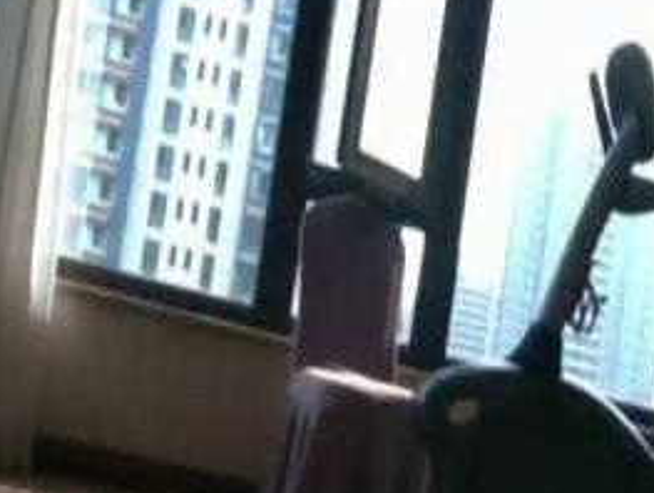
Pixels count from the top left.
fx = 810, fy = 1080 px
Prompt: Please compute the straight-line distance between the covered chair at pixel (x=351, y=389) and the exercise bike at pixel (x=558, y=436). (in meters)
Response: Around 0.570m

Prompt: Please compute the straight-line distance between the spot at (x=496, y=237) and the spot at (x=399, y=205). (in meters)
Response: Around 0.386m

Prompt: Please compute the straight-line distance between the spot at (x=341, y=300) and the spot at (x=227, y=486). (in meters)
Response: Around 0.598m

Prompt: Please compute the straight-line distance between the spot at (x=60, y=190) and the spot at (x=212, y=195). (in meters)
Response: Around 0.514m

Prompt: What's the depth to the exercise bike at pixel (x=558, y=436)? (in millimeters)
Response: Around 2006mm

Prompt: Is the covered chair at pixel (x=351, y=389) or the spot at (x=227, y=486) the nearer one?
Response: The covered chair at pixel (x=351, y=389)

